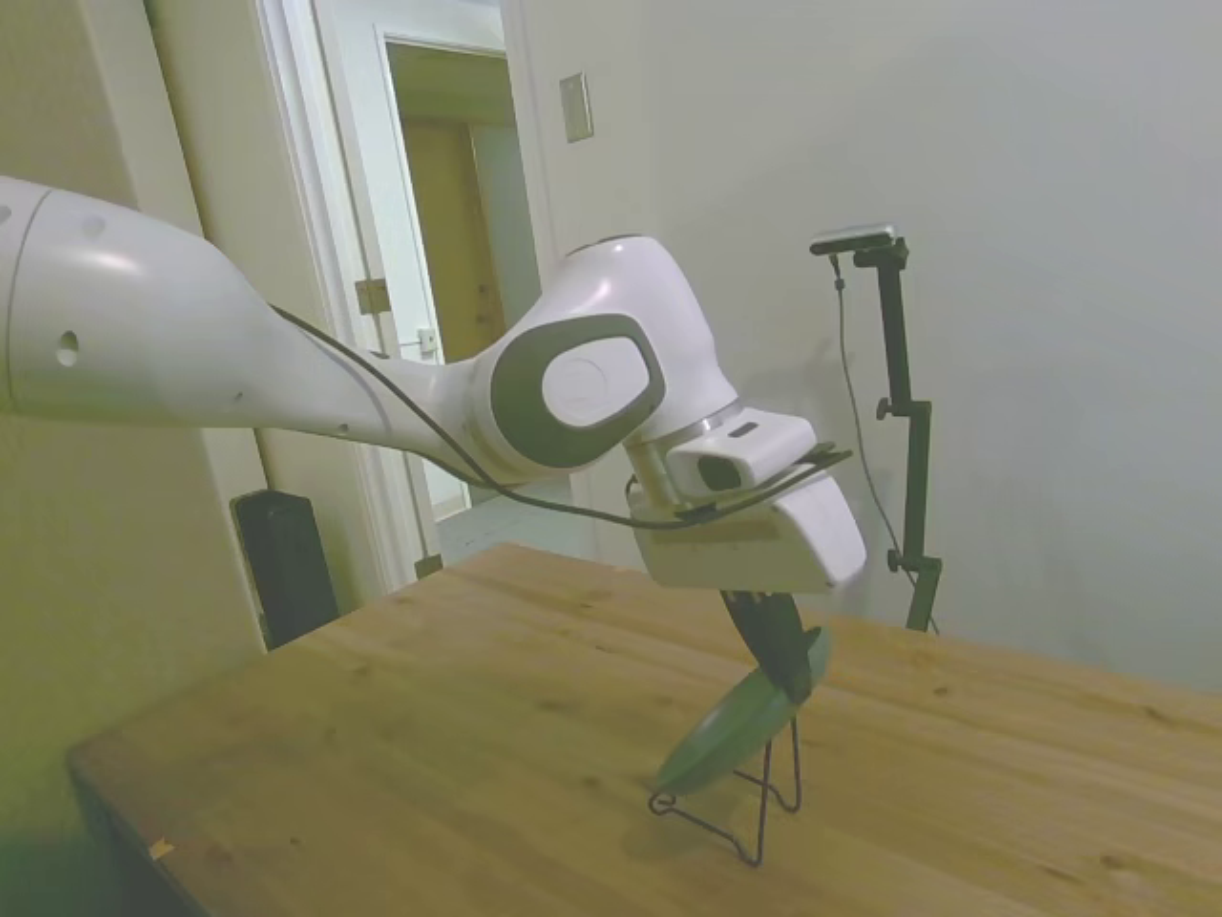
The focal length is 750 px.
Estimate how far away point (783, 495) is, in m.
0.444
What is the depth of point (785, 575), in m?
0.478
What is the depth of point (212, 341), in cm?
36.7
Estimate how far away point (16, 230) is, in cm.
32.1
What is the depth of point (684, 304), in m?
0.486
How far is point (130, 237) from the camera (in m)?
0.342
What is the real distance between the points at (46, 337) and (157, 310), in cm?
4.4
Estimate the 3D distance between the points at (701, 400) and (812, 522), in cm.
10.5
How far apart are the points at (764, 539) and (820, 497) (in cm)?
4.8
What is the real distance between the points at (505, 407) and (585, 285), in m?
0.099
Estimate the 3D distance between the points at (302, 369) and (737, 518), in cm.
29.2
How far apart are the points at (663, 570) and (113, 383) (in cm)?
38.6
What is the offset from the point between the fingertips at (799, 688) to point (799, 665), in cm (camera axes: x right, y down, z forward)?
-0.4, -2.1, -1.4
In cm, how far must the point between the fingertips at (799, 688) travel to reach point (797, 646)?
3.9
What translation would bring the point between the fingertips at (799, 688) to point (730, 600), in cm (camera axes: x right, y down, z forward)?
-5.0, -6.4, 0.1
